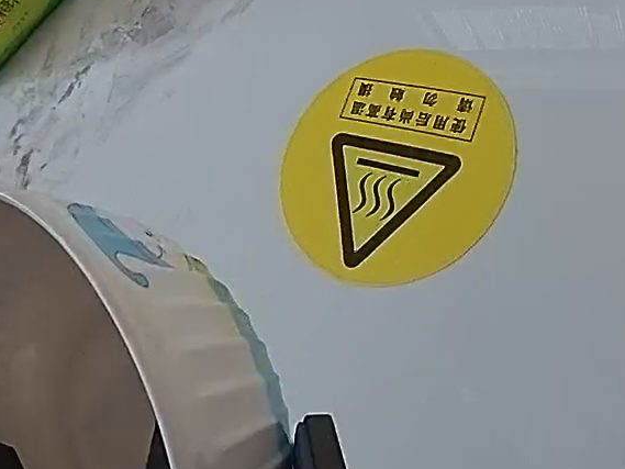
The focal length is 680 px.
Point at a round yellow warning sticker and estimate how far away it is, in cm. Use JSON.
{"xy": [398, 163], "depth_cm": 24.4}
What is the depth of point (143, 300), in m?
0.102
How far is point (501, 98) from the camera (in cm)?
22.6
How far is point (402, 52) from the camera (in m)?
0.257
